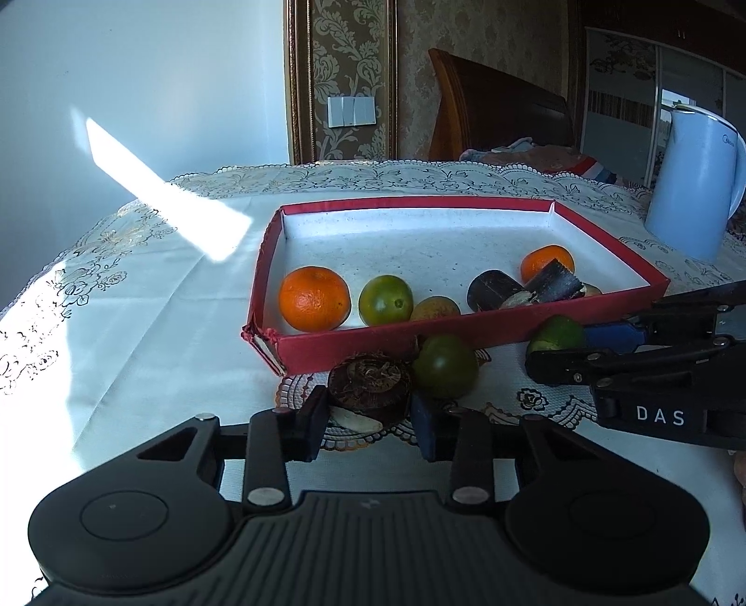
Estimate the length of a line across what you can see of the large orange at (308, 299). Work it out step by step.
Actual size: about 4.2 cm
Endpoints: (278, 303), (349, 294)
Apparent size = sqrt((349 - 278)^2 + (303 - 294)^2) = 72 px
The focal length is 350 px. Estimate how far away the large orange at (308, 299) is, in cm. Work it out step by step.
Distance from the camera = focal length * actual size / apparent size = 350 * 4.2 / 72 = 20.4 cm
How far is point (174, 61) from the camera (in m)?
0.553
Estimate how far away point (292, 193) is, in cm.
45.8
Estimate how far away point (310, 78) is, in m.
0.741
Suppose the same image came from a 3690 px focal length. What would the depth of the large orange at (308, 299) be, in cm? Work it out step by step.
Distance from the camera = focal length * actual size / apparent size = 3690 * 4.2 / 72 = 215.2 cm
